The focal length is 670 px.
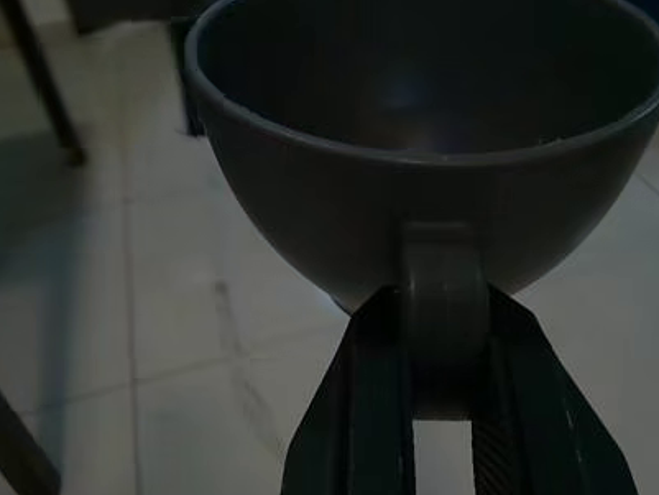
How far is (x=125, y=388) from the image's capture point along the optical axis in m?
1.059

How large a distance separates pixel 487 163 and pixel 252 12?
85 millimetres

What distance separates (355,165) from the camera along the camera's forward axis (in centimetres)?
9.3

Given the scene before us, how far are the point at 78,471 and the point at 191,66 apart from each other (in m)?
0.974

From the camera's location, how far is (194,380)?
3.453ft

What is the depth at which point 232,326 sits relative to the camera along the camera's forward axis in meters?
1.119

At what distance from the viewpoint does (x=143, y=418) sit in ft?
3.346

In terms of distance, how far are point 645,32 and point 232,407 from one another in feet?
3.140

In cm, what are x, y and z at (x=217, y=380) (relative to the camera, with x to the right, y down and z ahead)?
(-17.2, 20.5, 104.8)

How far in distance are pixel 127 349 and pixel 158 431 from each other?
6.83 inches

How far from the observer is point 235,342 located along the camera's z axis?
1.091 meters

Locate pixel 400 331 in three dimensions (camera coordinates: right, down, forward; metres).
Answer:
(0.009, 0.010, 0.084)

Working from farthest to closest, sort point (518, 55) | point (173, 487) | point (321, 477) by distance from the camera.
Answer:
point (173, 487), point (518, 55), point (321, 477)

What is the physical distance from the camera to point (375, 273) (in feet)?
0.354

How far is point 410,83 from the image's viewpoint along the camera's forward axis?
0.575 feet

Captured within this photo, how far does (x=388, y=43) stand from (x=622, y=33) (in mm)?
63

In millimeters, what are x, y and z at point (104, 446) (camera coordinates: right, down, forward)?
(-326, 288, 993)

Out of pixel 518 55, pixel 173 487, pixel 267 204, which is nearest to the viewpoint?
pixel 267 204

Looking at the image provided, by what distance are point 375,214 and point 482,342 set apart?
0.025m

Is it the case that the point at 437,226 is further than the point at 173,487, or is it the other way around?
the point at 173,487

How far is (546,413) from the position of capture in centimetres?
7.3

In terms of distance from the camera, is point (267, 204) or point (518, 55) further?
point (518, 55)
